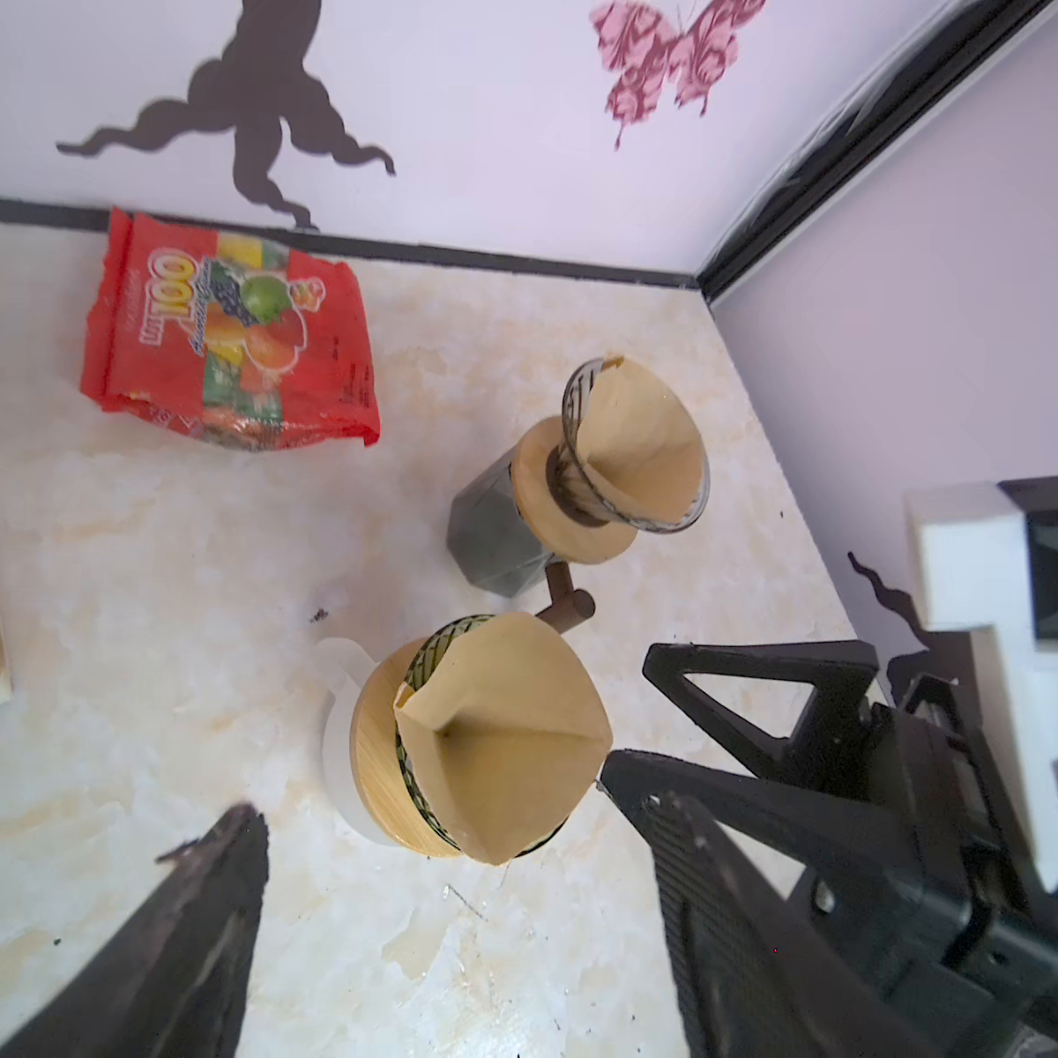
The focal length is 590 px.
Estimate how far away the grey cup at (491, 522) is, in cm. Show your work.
Real size ~ 8.8 cm
Edge pixels: (476, 478), (516, 595)
Apparent size = sqrt((516 - 476)**2 + (595 - 478)**2) = 124 px
Distance from the camera = focal length * real size / apparent size = 590 * 8.8 / 124 = 41.9 cm
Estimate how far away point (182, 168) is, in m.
0.458
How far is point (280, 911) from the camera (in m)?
0.329
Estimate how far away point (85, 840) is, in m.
0.304
